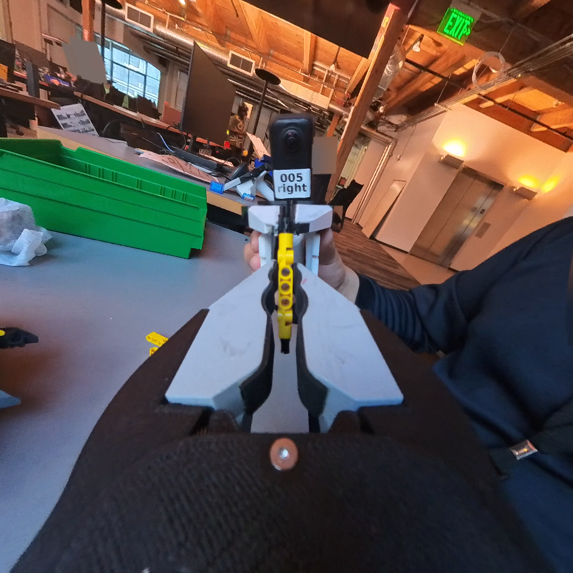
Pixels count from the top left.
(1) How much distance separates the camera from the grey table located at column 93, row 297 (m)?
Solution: approx. 0.282 m
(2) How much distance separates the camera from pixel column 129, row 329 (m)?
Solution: approx. 0.260 m
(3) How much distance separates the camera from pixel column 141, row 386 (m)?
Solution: approx. 0.067 m
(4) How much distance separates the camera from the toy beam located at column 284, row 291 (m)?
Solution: approx. 0.123 m
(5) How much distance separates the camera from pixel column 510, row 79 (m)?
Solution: approx. 3.002 m
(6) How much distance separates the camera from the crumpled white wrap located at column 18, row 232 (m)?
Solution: approx. 0.299 m
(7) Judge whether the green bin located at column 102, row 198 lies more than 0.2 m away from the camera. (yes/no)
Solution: yes
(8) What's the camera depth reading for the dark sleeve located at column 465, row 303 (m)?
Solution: approx. 0.348 m
